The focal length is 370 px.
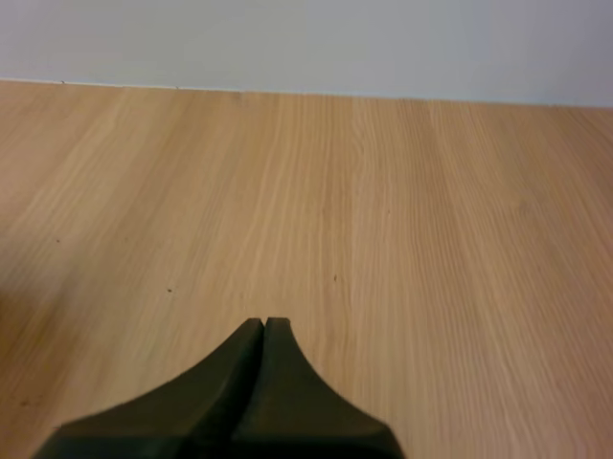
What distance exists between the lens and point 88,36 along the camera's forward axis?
0.386 meters

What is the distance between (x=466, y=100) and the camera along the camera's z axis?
411 millimetres

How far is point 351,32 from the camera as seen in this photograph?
0.364 m

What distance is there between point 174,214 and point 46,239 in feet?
0.314

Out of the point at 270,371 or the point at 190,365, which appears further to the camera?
the point at 190,365

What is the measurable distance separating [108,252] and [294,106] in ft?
0.784

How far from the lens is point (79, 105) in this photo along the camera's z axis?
400 millimetres

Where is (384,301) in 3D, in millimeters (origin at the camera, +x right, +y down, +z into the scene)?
(50, 46, 247)

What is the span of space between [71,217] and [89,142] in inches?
4.05

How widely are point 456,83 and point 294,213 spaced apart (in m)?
0.246

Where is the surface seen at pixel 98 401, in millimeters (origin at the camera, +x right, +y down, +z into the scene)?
(-117, 94, 205)

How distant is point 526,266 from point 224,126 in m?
0.297

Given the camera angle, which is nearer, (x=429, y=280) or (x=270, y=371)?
(x=270, y=371)

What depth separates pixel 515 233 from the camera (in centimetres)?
28.6

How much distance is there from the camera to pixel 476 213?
11.78 inches

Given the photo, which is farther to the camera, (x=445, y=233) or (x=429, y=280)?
(x=445, y=233)

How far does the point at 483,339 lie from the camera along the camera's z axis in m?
0.229

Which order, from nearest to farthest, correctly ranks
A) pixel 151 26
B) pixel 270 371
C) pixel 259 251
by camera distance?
pixel 270 371
pixel 259 251
pixel 151 26

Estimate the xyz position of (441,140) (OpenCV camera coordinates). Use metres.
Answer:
(0.130, -0.092, 0.364)

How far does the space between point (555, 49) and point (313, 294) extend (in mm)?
347

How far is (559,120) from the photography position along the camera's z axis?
1.277 feet

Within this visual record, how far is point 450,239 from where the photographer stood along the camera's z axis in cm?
28.2

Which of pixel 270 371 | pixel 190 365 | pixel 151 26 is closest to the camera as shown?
pixel 270 371
